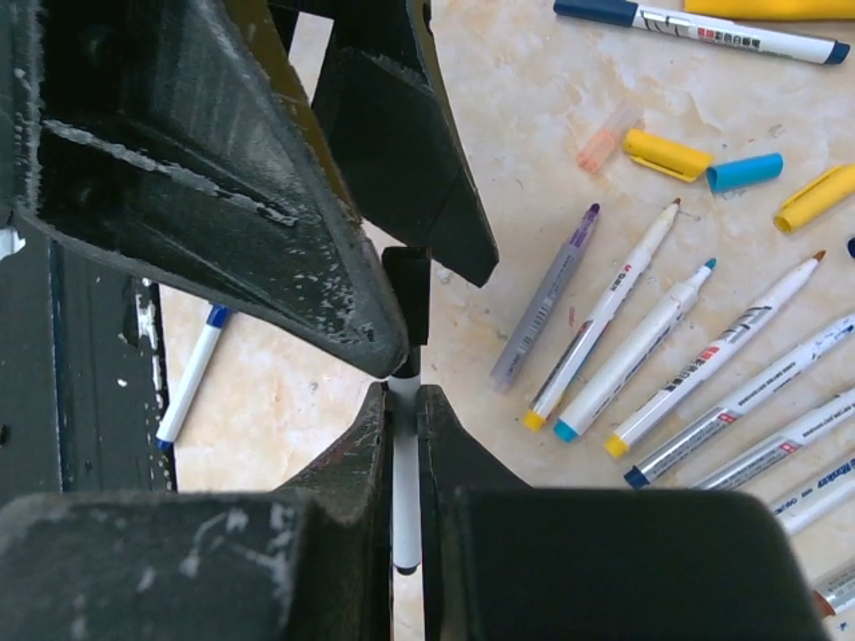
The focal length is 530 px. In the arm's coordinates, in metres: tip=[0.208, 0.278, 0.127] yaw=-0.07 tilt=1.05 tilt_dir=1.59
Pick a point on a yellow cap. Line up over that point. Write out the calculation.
Yellow cap: pixel (660, 154)
Going straight down, the gripper lands at: (414, 395)
Gap right in the image ≈ 0.104 m
Gap up in the image ≈ 0.120 m
Image right, in the arm's axes = (cos(yaw), sin(yaw)) = (cos(-0.07), sin(-0.07)) = (0.998, -0.070)
Image up, in the arm's axes = (-sin(yaw), cos(yaw)) = (0.070, 0.998)
Move = gap right * image right + gap up * image up = 0.104 * (0.998, -0.070) + 0.120 * (0.070, 0.998) = (0.112, 0.112) m
Target = tip + move = (0.208, 0.278) + (0.112, 0.112) = (0.320, 0.390) m
Length of the move = sqrt(0.112^2 + 0.112^2) = 0.158 m
Lined up already (within 0.02 m)? 0.158 >= 0.02, so no
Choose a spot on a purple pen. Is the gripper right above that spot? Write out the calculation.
Purple pen: pixel (568, 259)
Going straight down, the gripper lands at: (414, 395)
Gap right in the image ≈ 0.058 m
Gap up in the image ≈ 0.068 m
Image right, in the arm's axes = (cos(yaw), sin(yaw)) = (cos(-0.07), sin(-0.07)) = (0.998, -0.070)
Image up, in the arm's axes = (-sin(yaw), cos(yaw)) = (0.070, 0.998)
Move = gap right * image right + gap up * image up = 0.058 * (0.998, -0.070) + 0.068 * (0.070, 0.998) = (0.063, 0.064) m
Target = tip + move = (0.208, 0.278) + (0.063, 0.064) = (0.271, 0.342) m
Length of the move = sqrt(0.063^2 + 0.064^2) = 0.090 m
Lined up (within 0.02 m)? 0.090 >= 0.02, so no
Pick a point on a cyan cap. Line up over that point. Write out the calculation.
Cyan cap: pixel (728, 176)
Going straight down, the gripper lands at: (414, 395)
Gap right in the image ≈ 0.134 m
Gap up in the image ≈ 0.106 m
Image right, in the arm's axes = (cos(yaw), sin(yaw)) = (cos(-0.07), sin(-0.07)) = (0.998, -0.070)
Image up, in the arm's axes = (-sin(yaw), cos(yaw)) = (0.070, 0.998)
Move = gap right * image right + gap up * image up = 0.134 * (0.998, -0.070) + 0.106 * (0.070, 0.998) = (0.141, 0.096) m
Target = tip + move = (0.208, 0.278) + (0.141, 0.096) = (0.349, 0.374) m
Length of the move = sqrt(0.141^2 + 0.096^2) = 0.171 m
Lined up already (within 0.02 m)? 0.171 >= 0.02, so no
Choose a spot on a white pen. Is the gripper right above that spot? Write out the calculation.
White pen: pixel (767, 306)
Going straight down, the gripper lands at: (414, 395)
Gap right in the image ≈ 0.145 m
Gap up in the image ≈ 0.043 m
Image right, in the arm's axes = (cos(yaw), sin(yaw)) = (cos(-0.07), sin(-0.07)) = (0.998, -0.070)
Image up, in the arm's axes = (-sin(yaw), cos(yaw)) = (0.070, 0.998)
Move = gap right * image right + gap up * image up = 0.145 * (0.998, -0.070) + 0.043 * (0.070, 0.998) = (0.148, 0.033) m
Target = tip + move = (0.208, 0.278) + (0.148, 0.033) = (0.356, 0.311) m
Length of the move = sqrt(0.148^2 + 0.033^2) = 0.152 m
Lined up (within 0.02 m)? 0.152 >= 0.02, so no
